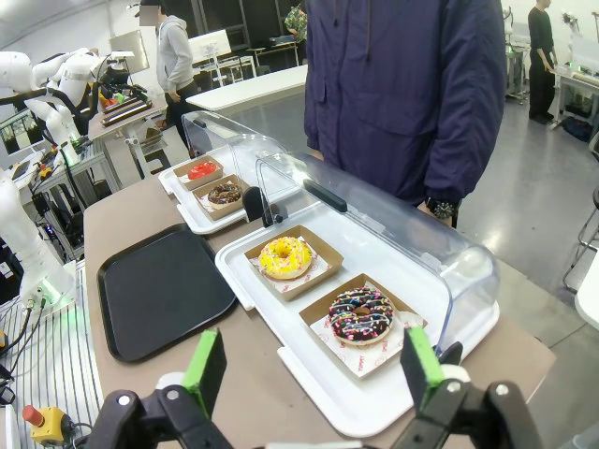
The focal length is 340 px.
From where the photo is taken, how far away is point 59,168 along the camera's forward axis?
1799 mm

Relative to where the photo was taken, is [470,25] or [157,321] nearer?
[470,25]

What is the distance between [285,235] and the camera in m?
0.657

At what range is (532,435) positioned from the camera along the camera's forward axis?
0.066m

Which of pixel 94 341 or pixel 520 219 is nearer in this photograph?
pixel 94 341

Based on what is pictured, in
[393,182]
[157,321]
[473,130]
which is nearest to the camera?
[473,130]

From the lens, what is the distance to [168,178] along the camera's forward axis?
1.015 metres

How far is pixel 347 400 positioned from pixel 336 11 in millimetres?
672

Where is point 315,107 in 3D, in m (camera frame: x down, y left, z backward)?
(-0.294, -0.037, -0.759)

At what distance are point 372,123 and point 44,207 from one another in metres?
2.293

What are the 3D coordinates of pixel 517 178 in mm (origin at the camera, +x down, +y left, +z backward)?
(-412, -1673, -2207)

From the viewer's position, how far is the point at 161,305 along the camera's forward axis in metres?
0.588

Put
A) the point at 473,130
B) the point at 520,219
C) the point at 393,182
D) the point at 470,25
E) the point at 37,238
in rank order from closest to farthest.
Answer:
the point at 470,25 < the point at 473,130 < the point at 393,182 < the point at 37,238 < the point at 520,219

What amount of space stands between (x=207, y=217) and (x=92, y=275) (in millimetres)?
319

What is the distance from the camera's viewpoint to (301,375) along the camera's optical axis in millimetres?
414

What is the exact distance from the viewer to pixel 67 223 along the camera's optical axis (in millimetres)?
2227

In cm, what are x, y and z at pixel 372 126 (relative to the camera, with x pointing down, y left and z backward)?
(-20.7, -14.2, -63.3)

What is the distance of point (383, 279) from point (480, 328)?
188mm

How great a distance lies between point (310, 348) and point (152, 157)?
267.1 centimetres

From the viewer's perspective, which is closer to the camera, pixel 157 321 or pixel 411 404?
pixel 411 404

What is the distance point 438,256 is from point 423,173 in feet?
1.163

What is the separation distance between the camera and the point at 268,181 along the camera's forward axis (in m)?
0.665

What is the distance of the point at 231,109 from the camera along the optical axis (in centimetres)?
173.4
